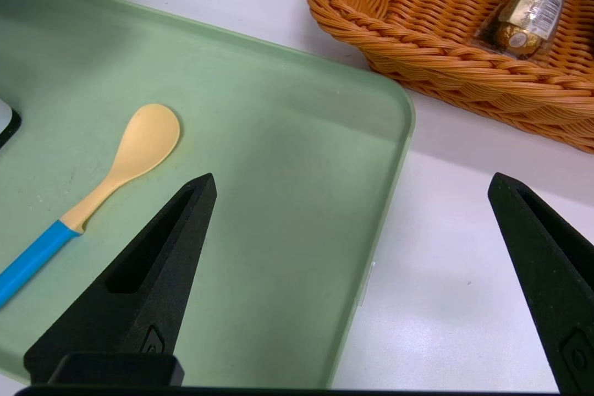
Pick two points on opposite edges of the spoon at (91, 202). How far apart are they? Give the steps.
Physical size ≈ 16.4 cm
Edge pixels: (0, 307), (171, 111)
Apparent size = √((171 - 0)² + (307 - 111)²) = 260 px
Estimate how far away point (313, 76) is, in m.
0.273
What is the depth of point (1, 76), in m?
0.281
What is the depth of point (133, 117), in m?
0.257
